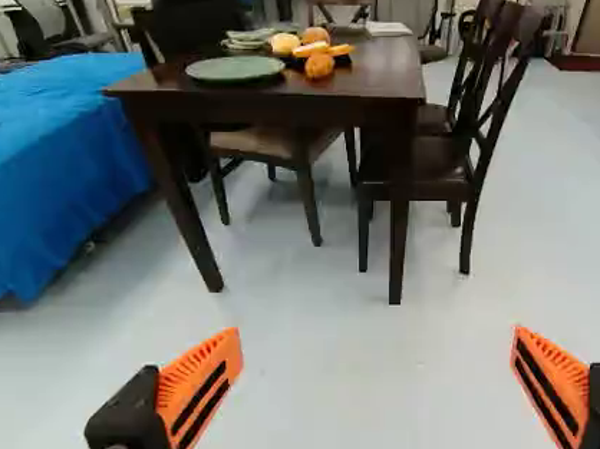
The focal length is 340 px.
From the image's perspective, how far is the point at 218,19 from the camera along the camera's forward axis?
148.5 cm

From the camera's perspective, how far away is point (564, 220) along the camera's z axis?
4.792ft

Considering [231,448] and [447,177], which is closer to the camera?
[231,448]

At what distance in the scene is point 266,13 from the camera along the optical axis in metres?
4.514

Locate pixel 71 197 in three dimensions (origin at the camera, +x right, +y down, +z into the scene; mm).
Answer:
(-842, -92, 1506)

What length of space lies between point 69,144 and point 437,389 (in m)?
1.548

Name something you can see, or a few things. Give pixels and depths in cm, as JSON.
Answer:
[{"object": "dark desk", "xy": [381, 71], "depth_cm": 100.6}]

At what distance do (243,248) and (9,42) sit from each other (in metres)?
4.882

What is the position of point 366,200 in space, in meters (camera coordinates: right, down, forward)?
(0.227, -0.082, 1.162)

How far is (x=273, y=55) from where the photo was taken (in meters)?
1.234

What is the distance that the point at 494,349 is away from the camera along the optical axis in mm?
973

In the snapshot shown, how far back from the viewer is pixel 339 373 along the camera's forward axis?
3.310ft

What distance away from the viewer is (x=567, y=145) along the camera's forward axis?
83.50 inches

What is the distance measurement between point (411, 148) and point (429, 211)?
86.4cm

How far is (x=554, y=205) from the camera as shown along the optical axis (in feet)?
5.146

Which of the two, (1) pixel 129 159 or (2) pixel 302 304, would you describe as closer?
(2) pixel 302 304

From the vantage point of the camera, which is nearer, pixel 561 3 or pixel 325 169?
pixel 325 169

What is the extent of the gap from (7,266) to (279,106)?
105.9 centimetres
